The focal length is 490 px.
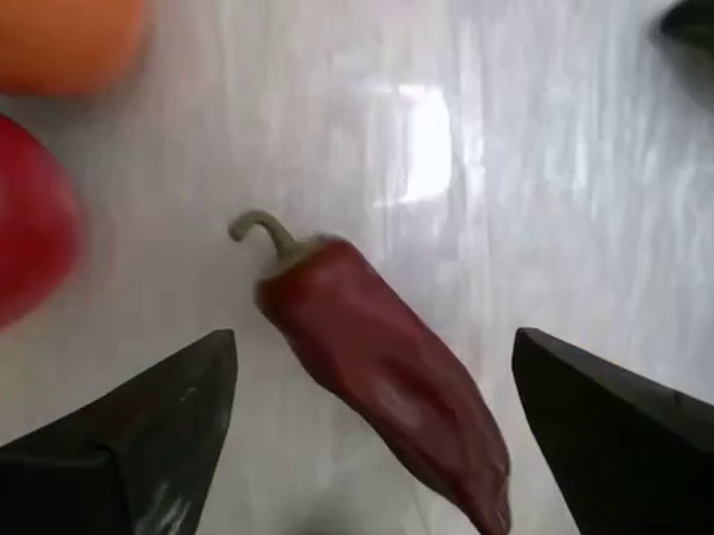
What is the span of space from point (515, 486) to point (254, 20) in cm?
22.1

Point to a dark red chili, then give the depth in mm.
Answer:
[377, 364], 156 mm

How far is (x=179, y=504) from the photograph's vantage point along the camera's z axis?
76 millimetres

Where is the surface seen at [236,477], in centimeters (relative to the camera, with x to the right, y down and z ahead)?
(-5.1, 8.8, 20.2)

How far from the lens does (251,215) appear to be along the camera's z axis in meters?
0.186

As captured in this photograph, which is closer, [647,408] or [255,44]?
[647,408]

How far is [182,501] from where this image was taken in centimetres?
7.7

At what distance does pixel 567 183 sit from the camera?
21.3cm

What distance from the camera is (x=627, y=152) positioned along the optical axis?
213 mm

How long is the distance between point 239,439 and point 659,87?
226mm

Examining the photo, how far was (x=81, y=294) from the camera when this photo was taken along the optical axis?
7.13 inches

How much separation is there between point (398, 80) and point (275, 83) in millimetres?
48

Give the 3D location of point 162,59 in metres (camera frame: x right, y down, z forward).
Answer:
(-0.071, -0.076, 0.175)

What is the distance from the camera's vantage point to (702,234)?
220 mm

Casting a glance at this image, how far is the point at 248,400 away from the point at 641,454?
15.7cm

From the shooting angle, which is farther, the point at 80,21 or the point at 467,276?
the point at 467,276

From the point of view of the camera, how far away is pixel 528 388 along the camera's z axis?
0.331 feet
